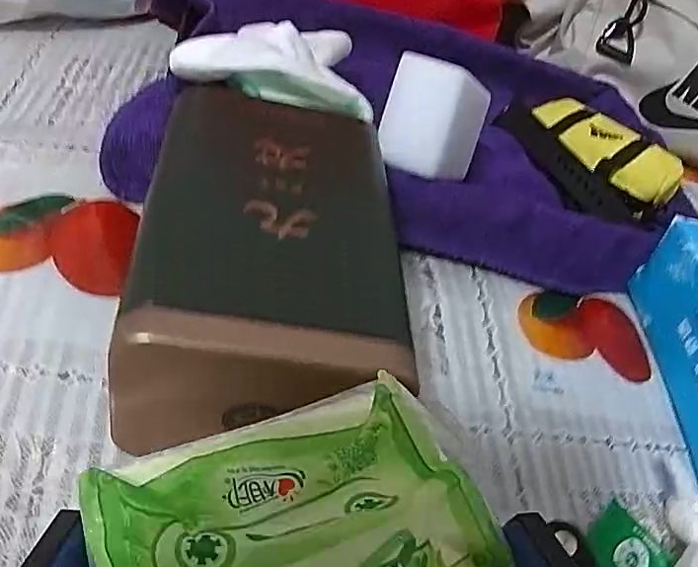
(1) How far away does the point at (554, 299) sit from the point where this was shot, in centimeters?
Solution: 28.8 centimeters
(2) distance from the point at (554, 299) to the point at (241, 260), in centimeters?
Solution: 18.4 centimeters
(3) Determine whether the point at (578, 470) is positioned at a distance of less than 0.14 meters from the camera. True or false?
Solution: False
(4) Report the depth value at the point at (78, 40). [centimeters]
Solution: 33.1 centimeters
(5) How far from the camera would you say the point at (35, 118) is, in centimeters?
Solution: 27.0 centimeters
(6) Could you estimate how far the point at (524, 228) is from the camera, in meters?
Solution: 0.269 meters
